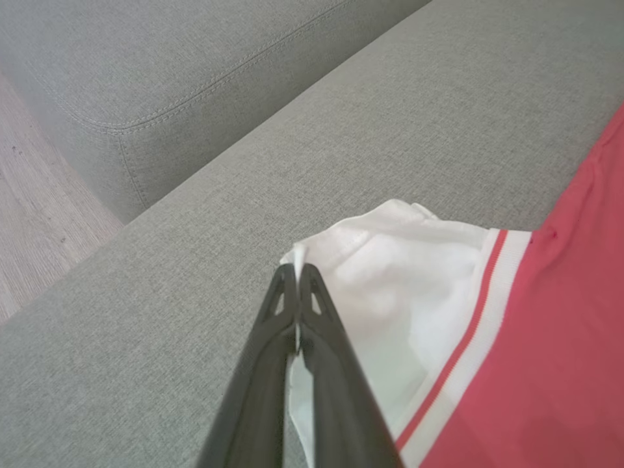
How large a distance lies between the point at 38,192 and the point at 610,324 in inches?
36.91

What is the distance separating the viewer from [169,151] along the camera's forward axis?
32.3 cm

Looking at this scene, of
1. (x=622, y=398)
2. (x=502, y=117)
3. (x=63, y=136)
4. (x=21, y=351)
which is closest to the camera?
(x=622, y=398)

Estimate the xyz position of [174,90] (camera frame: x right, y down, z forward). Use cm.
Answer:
(-13.8, -14.5, 31.5)

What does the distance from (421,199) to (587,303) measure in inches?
3.84

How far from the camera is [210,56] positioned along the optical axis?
331 millimetres

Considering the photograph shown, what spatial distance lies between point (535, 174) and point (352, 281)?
0.468ft

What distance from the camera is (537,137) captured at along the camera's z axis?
21.8 centimetres

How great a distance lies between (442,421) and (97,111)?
38.4cm

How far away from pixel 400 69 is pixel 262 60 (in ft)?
0.53

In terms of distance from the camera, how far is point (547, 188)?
0.20m

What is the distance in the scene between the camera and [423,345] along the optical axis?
147 millimetres

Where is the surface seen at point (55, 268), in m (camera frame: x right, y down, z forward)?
(-0.506, 0.067, 0.588)

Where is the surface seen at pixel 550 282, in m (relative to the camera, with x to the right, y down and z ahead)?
(0.120, 0.024, 0.160)

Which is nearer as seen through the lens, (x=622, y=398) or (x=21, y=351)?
(x=622, y=398)

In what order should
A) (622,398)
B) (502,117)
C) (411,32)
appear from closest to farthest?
(622,398), (502,117), (411,32)

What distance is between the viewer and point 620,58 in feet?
0.86

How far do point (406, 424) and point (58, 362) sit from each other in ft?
0.61

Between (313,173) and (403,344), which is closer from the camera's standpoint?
(403,344)

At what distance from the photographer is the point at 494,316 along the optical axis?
0.15 meters

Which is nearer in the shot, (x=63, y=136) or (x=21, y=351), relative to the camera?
(x=21, y=351)

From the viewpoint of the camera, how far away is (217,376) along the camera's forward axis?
0.15 m

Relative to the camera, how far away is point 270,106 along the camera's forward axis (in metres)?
0.37
